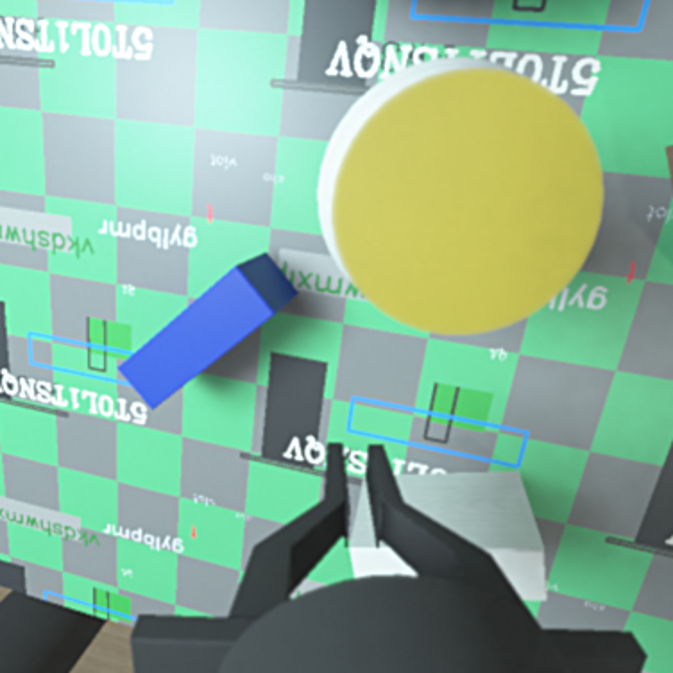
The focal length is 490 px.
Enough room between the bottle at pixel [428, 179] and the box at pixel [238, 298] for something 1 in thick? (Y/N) Y
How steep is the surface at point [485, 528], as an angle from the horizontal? about 90 degrees
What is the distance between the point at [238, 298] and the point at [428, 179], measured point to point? about 6 in
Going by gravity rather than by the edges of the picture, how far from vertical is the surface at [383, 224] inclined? about 90 degrees
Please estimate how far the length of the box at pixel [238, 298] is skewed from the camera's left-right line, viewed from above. about 39 degrees
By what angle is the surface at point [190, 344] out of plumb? about 90 degrees
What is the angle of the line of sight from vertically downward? about 20 degrees
